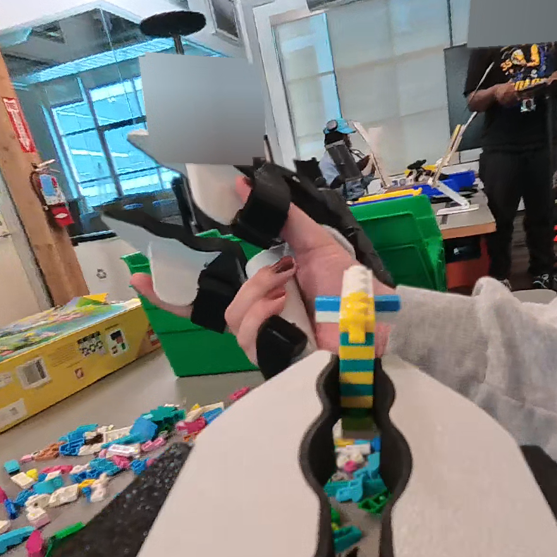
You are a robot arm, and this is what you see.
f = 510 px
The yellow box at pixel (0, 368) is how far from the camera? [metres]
0.497
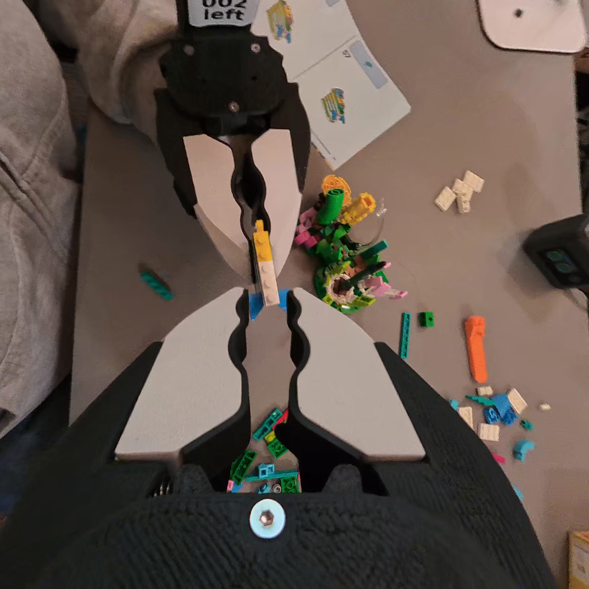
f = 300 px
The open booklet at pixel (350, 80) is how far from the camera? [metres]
0.344
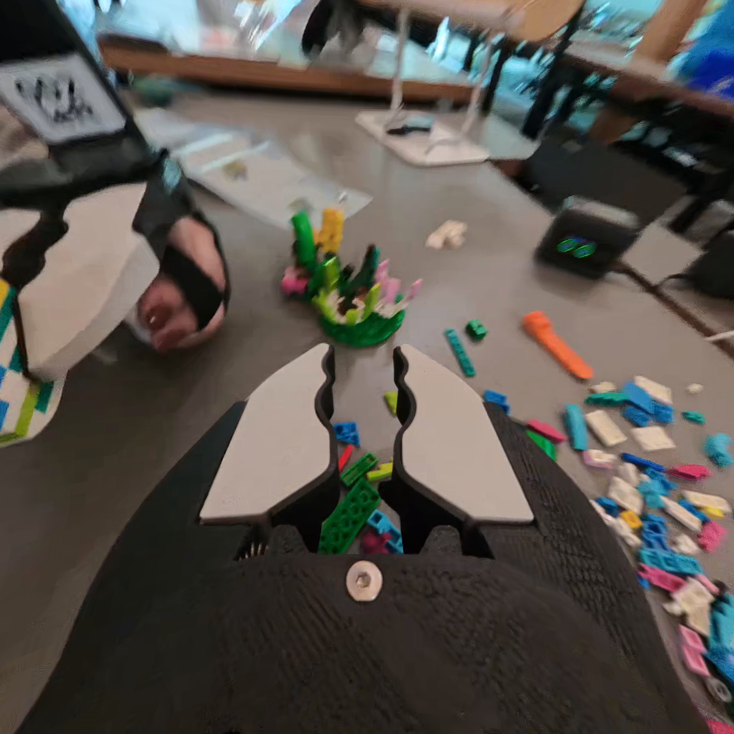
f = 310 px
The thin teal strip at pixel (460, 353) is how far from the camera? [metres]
0.249
